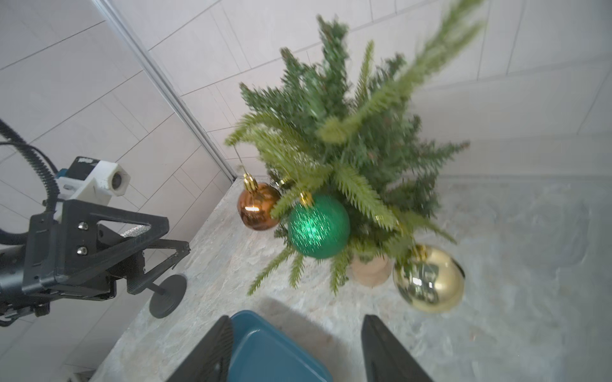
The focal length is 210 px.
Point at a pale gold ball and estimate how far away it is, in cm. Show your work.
Pixel: (429, 279)
Edges: (409, 303), (453, 258)
Apparent size = √((453 - 409)² + (303 - 258)²) = 63 px
Actual size ≈ 5.6 cm
Depth = focal length · actual size / apparent size = 210 · 5.6 / 63 = 18.7 cm
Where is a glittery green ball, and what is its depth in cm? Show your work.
Pixel: (318, 226)
Edges: (290, 244), (347, 213)
Apparent size = √((347 - 290)² + (244 - 213)²) = 65 px
Actual size ≈ 5.7 cm
Depth = focal length · actual size / apparent size = 210 · 5.7 / 65 = 18.4 cm
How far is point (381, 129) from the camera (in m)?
0.182
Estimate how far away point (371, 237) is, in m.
0.205
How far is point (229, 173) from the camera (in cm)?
91.7
